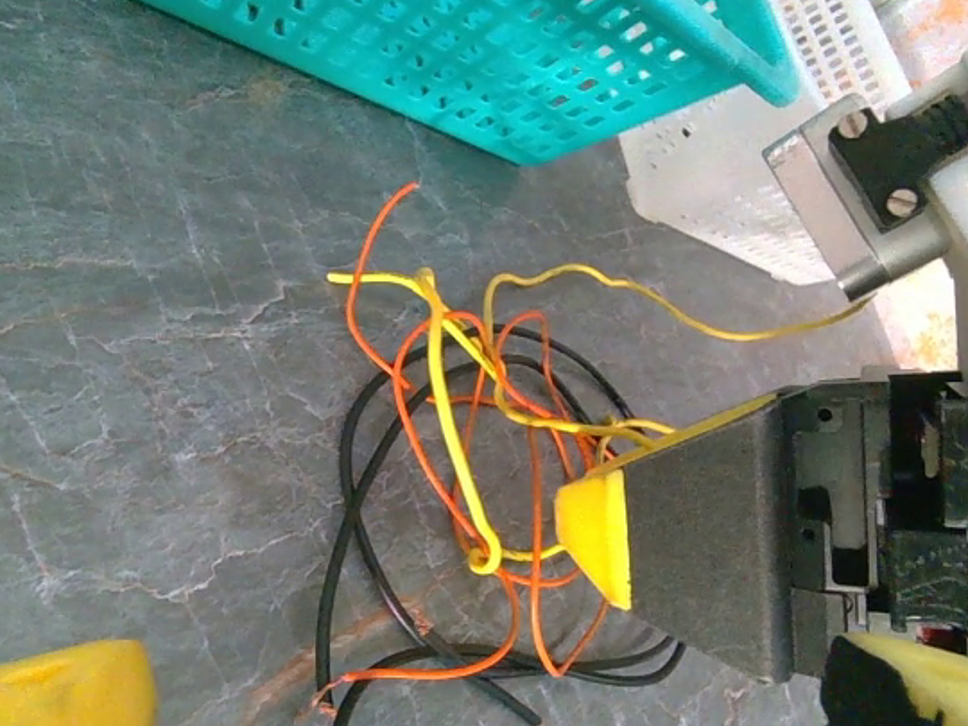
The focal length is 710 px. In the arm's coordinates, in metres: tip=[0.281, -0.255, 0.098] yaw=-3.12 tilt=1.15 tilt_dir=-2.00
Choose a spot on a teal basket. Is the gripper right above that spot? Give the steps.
Teal basket: pixel (529, 70)
Where the gripper would land: (211, 723)
Offset right in the image ≈ 0.048 m
Offset up in the image ≈ 0.200 m
Image right, in the arm's axes = (cos(yaw), sin(yaw)) = (cos(-3.12), sin(-3.12)) = (-1.000, -0.022)
Image up, in the arm's axes = (-sin(yaw), cos(yaw)) = (0.022, -1.000)
Move = offset right × image right + offset up × image up = 0.048 × (-1.000, -0.022) + 0.200 × (0.022, -1.000) = (-0.044, -0.201) m
Goal = tip + move = (0.281, -0.255) + (-0.044, -0.201) = (0.237, -0.456) m
Length of the move = √((-0.044)² + (-0.201)²) = 0.206 m
Lined up (within 0.02 m)? 0.206 ≥ 0.02, so no
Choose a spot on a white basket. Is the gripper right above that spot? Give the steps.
White basket: pixel (701, 181)
Where the gripper would land: (211, 723)
Offset right in the image ≈ 0.175 m
Offset up in the image ≈ 0.245 m
Image right, in the arm's axes = (cos(yaw), sin(yaw)) = (cos(-3.12), sin(-3.12)) = (-1.000, -0.022)
Image up, in the arm's axes = (-sin(yaw), cos(yaw)) = (0.022, -1.000)
Move = offset right × image right + offset up × image up = 0.175 × (-1.000, -0.022) + 0.245 × (0.022, -1.000) = (-0.170, -0.249) m
Goal = tip + move = (0.281, -0.255) + (-0.170, -0.249) = (0.111, -0.504) m
Length of the move = √((-0.170)² + (-0.249)²) = 0.301 m
Lined up (within 0.02 m)? 0.301 ≥ 0.02, so no
